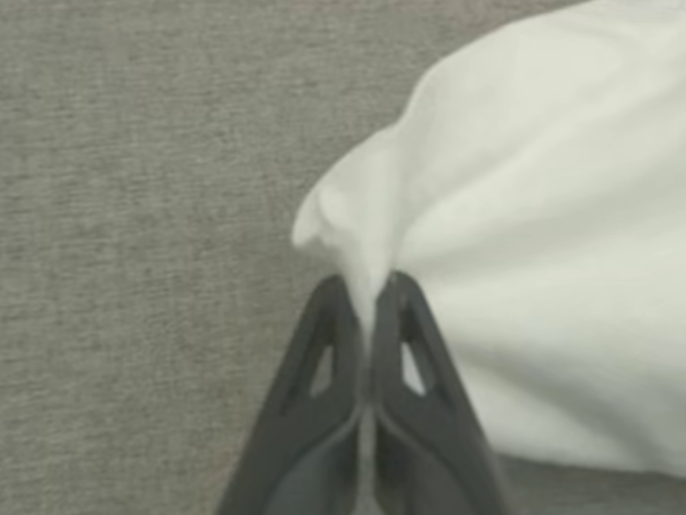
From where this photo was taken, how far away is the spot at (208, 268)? About 16.3 cm from the camera.
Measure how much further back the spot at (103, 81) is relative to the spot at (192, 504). The gap is 3.2 cm.
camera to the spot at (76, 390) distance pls I'd say 15.1 cm.
